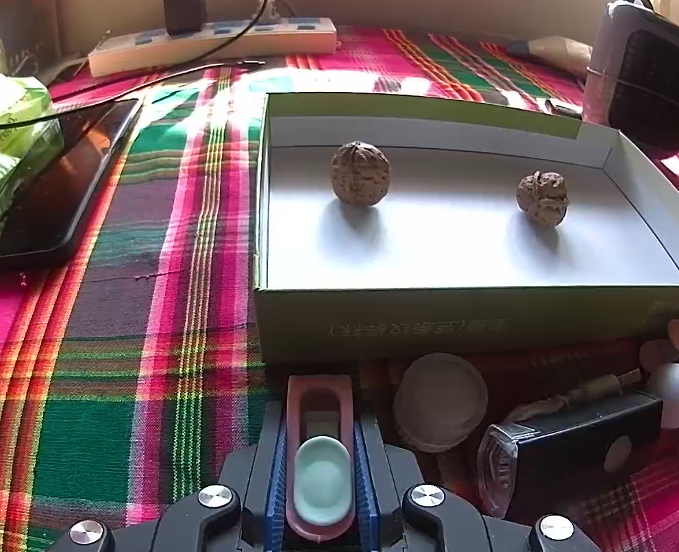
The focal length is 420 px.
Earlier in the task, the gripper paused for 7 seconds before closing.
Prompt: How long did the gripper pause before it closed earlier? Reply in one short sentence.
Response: It paused for 7 seconds.

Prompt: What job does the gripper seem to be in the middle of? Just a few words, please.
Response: Moving small objects around

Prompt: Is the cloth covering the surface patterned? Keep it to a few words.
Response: Yes, it is.

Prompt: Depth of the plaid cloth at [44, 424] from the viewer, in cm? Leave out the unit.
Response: 11.3

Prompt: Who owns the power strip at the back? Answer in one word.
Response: Unknown

